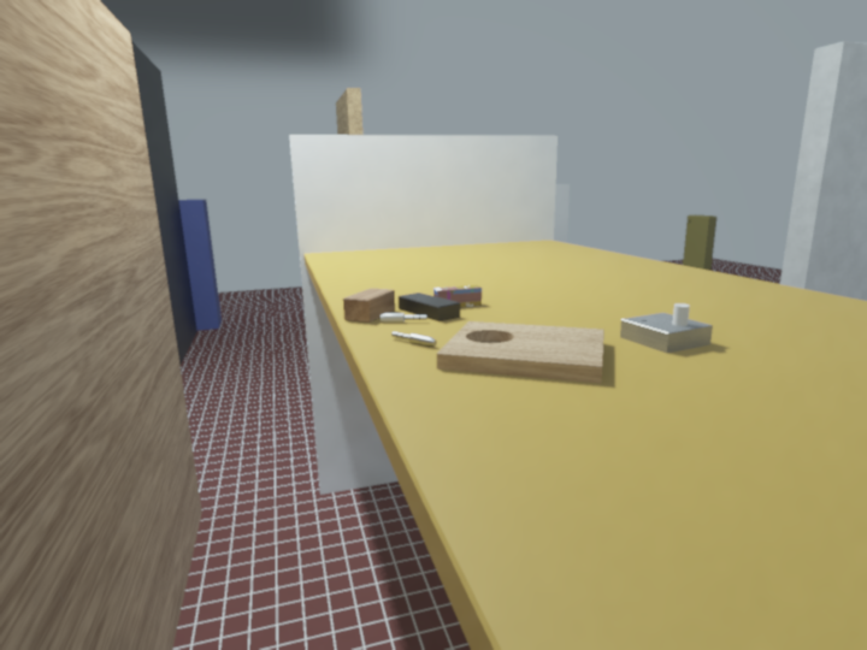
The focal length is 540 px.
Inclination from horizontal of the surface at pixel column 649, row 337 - 90°
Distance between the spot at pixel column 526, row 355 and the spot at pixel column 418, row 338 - 14 centimeters
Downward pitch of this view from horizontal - 15°
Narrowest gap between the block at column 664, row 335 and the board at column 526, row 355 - 3 centimeters
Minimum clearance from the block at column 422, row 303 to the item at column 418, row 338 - 9 centimeters
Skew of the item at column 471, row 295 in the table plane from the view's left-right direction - 16°
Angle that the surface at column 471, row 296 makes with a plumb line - 0°
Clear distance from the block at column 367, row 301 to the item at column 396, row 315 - 1 centimeter
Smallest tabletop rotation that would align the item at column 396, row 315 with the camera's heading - 86°
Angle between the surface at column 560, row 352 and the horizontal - 0°
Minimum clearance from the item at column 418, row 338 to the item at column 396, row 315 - 7 centimeters
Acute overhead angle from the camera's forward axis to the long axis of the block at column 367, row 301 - 24°
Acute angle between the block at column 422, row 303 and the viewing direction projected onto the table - 37°
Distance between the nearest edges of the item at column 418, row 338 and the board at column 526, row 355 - 2 centimeters
